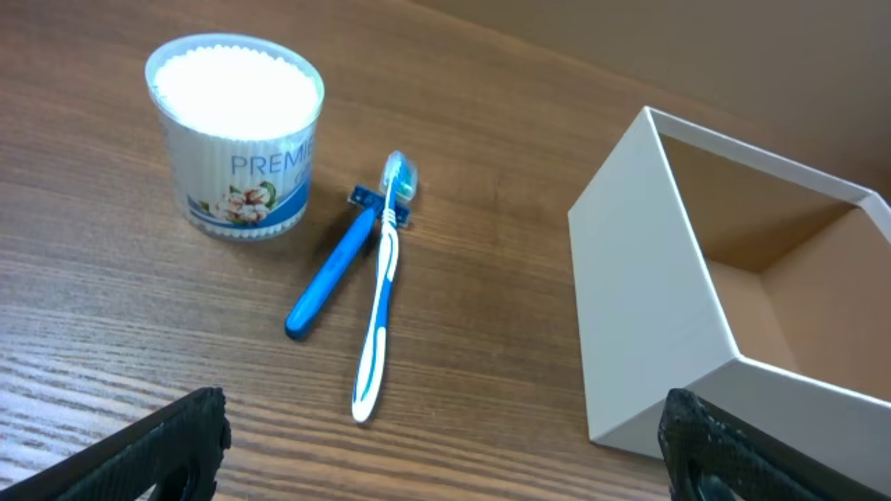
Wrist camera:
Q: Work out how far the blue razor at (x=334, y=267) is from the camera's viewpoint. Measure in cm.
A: About 24.9 centimeters from the camera.
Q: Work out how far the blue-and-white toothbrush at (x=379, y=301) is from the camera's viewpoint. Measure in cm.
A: About 24.7 centimeters from the camera.
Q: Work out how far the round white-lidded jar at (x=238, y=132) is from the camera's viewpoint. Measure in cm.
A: About 20.7 centimeters from the camera.
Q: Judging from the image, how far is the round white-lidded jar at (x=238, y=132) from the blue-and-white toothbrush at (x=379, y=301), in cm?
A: Straight line: 10.9 centimeters.
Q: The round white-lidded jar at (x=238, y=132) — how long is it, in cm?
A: Around 10.9 centimeters, longest side.
